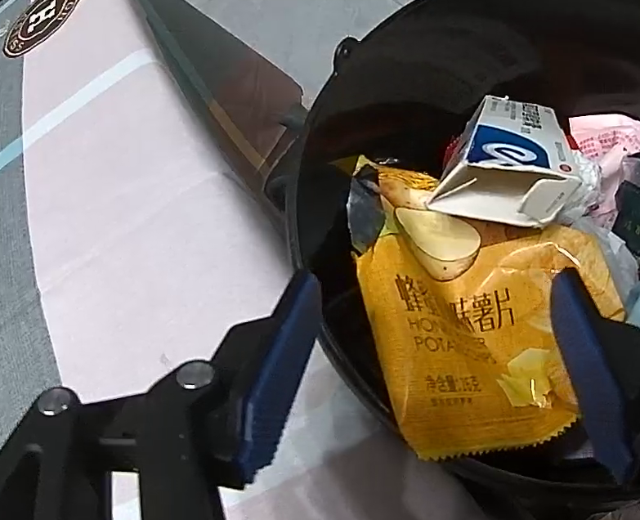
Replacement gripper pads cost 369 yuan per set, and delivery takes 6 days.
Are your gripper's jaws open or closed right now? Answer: They are open.
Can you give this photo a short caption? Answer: A gripper reaches toward a crumpled snack bag in a black bin.
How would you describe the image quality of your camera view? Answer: The view is fairly well lit and mostly clear, though a little soft in the fine details.
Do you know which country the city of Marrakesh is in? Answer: Marrakesh is in Morocco.
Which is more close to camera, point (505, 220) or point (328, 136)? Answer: Point (505, 220)
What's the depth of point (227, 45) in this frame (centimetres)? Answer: 50.0 cm
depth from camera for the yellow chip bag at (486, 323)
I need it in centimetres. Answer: 17.1 cm
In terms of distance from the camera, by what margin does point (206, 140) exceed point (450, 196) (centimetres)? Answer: 4.8 cm
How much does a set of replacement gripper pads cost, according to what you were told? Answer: 369 yuan
